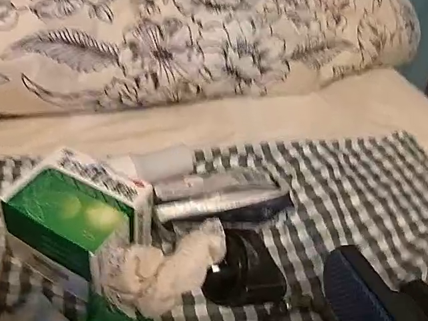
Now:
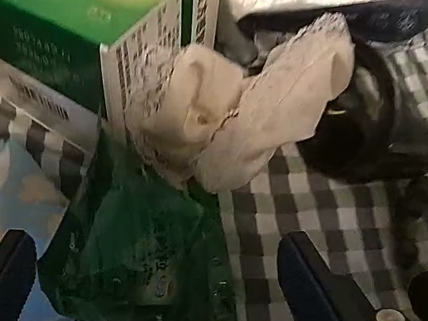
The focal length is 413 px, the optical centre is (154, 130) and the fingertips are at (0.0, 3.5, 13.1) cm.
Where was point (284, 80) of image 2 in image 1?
[181, 260]
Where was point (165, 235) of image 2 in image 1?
out of view
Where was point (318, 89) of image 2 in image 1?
[201, 263]
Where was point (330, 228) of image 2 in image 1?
out of view
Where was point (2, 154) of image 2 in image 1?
[33, 299]
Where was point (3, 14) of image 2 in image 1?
[35, 227]
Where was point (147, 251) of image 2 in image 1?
out of view
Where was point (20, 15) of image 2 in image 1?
[45, 230]
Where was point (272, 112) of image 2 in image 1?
[175, 277]
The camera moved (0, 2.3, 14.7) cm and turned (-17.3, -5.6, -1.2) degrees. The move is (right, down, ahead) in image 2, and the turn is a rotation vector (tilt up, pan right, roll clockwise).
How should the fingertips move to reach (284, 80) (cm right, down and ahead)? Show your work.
In image 1: (181, 260)
Lens distortion: small
Without the rotation = (181, 260) rotated by (17.3, 5.6, 1.2) degrees = (219, 133)
Parallax in x = 219 - 284 = -65 px
Pixels from centre = 219 - 154 = 65 px
Depth = (focal length * move right - pixels from centre * move ahead) / parallax = (413 * 0 - 65 * 14.7) / (-65) = (0 - 955.5) / (-65) = -955.5 / (-65) = 14.7 cm
Right of the camera ≈ 4.8 cm
Down from the camera ≈ -1.8 cm
Offset = (right, down, depth) - fingertips = (4.8, -1.8, 14.7) - (0.0, 3.5, 13.1) = (4.8, -5.3, 1.6) cm
If I closed now, would that point be between the fingertips? no
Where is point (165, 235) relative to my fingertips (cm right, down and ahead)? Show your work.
In image 1: out of view, so can't triangulate
Depth by eye ≈ 12.5 cm
Right of the camera = (x - centre x) * depth / focal length = (165 - 154) * 12.5 / 413 = 0.3 cm
Down from the camera = (y - centre y) * depth / focal length = (235 - 130) * 12.5 / 413 = 3.2 cm
Offset = (right, down, depth) - fingertips = (0.3, 3.2, 12.5) - (0.0, 3.5, 13.1) = (0.3, -0.3, -0.6) cm
If I closed now, would that point be between the fingertips? yes
